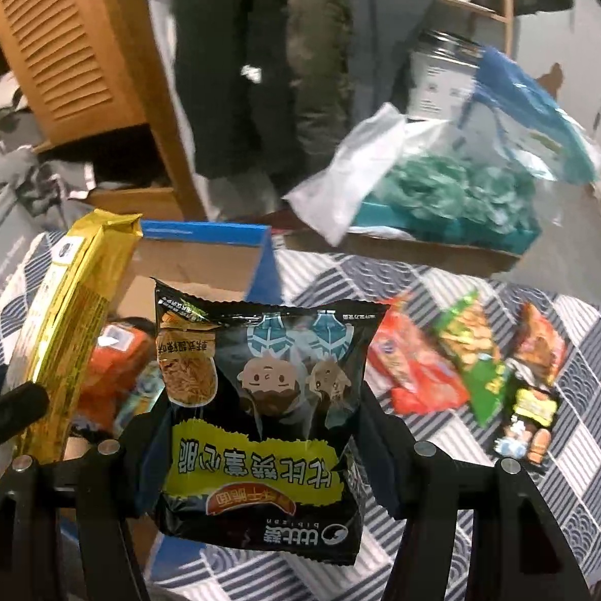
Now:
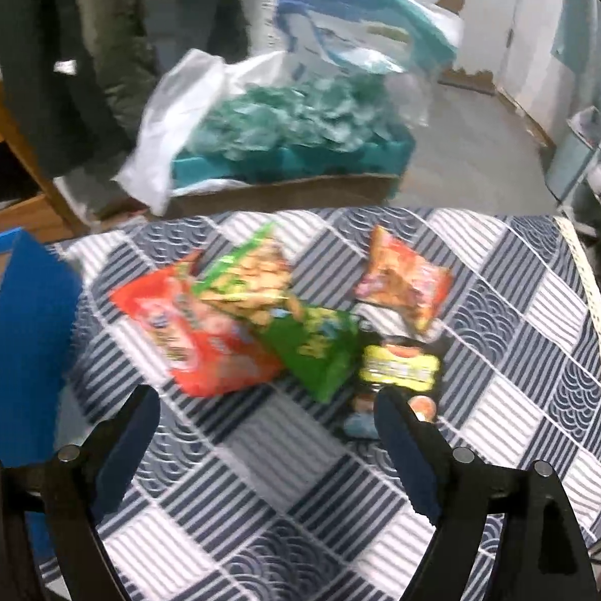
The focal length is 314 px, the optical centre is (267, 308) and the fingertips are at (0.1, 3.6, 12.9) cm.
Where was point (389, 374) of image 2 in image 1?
[530, 410]
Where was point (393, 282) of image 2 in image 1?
[540, 347]
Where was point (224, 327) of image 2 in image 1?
[431, 360]
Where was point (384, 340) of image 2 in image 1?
[530, 387]
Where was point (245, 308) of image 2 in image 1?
[468, 349]
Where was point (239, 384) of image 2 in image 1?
[445, 406]
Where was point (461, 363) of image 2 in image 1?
[562, 411]
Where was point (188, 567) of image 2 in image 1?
[365, 563]
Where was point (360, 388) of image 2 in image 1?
[508, 419]
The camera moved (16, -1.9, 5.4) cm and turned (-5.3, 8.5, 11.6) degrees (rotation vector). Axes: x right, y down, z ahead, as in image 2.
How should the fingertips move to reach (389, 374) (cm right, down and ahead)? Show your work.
Same point in image 1: (530, 410)
Lens distortion: too large to triangulate
Depth by eye ≈ 21.9 cm
Right of the camera ≈ 9.1 cm
Down from the camera ≈ 5.0 cm
From the fingertips = (right, down, depth) - fingertips = (9.1, 5.0, 21.9) - (0.1, 3.6, 12.9) = (9.0, 1.4, 9.0) cm
Between the fingers? no
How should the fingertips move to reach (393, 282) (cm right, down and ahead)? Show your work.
Same point in image 1: (540, 347)
Lens distortion: too large to triangulate
Depth by eye ≈ 23.0 cm
Right of the camera ≈ 9.8 cm
Down from the camera ≈ -1.9 cm
From the fingertips = (right, down, depth) - fingertips = (9.8, -1.9, 23.0) - (0.1, 3.6, 12.9) = (9.7, -5.5, 10.1) cm
Between the fingers? no
